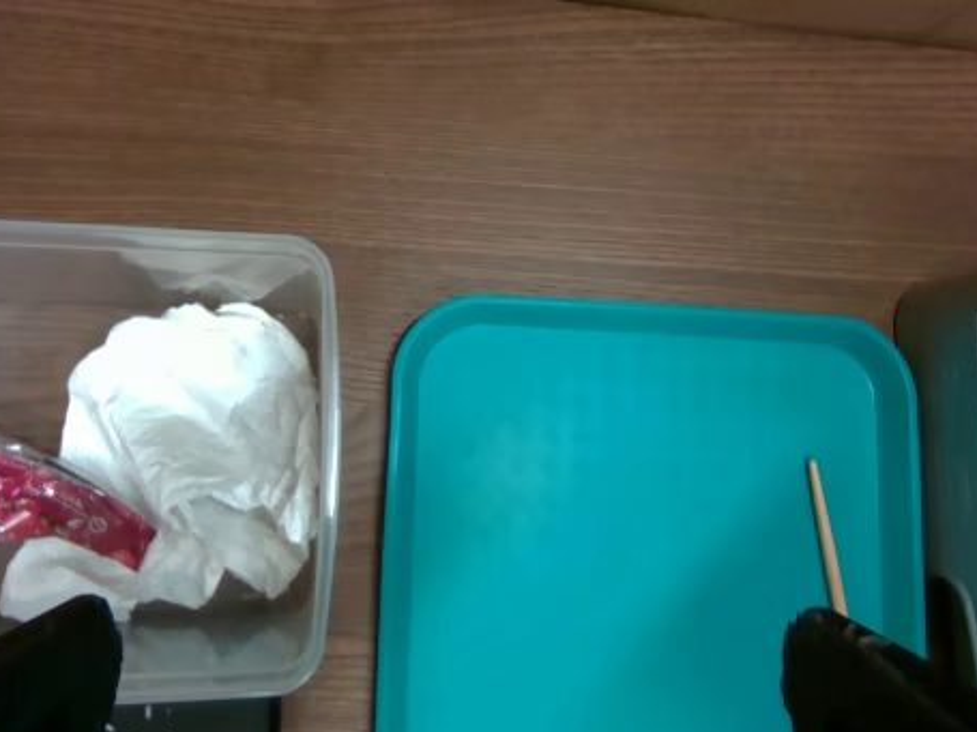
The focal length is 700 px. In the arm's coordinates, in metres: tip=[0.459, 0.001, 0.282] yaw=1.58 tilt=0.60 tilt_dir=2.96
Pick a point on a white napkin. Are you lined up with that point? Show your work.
White napkin: at (196, 449)
Going straight down, the gripper lands at: (385, 523)
Offset right in the picture: about -0.094 m
Offset up in the picture: about 0.037 m
Picture right, in the arm's axes = (cos(yaw), sin(yaw)) = (cos(1.58), sin(1.58)) = (-0.009, 1.000)
Picture up, in the arm's axes = (-sin(yaw), cos(yaw)) = (-1.000, -0.009)
Move = offset right * picture right + offset up * picture up = -0.094 * (-0.009, 1.000) + 0.037 * (-1.000, -0.009) = (-0.036, -0.094) m
Goal = tip + move = (0.459, 0.001) + (-0.036, -0.094) = (0.423, -0.093) m
Length of the move = sqrt((-0.036)^2 + (-0.094)^2) = 0.101 m
Lined up (within 0.02 m)? 0.101 >= 0.02, so no
